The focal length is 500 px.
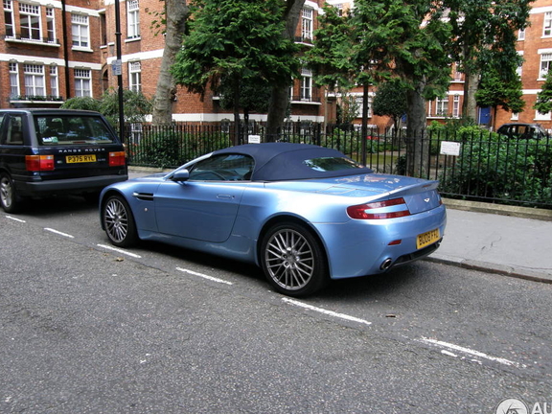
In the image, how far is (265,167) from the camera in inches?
216

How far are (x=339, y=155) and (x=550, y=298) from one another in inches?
109

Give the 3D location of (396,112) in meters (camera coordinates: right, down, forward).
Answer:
(8.38, -6.57, 35.12)

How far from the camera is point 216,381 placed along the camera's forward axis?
11.1ft

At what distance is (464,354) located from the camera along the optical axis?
381cm

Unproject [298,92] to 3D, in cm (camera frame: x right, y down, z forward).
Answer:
(145, -737, 3249)

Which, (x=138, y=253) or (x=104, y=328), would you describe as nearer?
(x=104, y=328)

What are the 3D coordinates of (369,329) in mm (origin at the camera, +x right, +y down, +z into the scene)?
(790, 1033, 4267)

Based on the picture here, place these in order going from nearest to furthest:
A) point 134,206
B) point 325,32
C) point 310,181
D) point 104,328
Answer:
point 104,328, point 310,181, point 134,206, point 325,32

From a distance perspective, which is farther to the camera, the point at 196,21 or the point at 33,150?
the point at 196,21

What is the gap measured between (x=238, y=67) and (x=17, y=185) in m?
5.01

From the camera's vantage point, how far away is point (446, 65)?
10.4 meters

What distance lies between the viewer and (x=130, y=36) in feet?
100.0

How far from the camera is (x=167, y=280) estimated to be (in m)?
5.59

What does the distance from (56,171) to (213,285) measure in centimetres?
486

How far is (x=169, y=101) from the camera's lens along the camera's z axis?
55.4ft

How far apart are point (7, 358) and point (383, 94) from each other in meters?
33.6

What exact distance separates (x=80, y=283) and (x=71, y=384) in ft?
7.50

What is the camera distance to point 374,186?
16.5 feet

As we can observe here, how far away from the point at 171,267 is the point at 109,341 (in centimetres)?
208

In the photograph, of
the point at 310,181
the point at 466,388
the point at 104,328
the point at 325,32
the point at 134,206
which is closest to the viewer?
the point at 466,388

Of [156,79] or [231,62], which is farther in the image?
[156,79]

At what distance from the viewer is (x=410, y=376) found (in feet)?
11.4
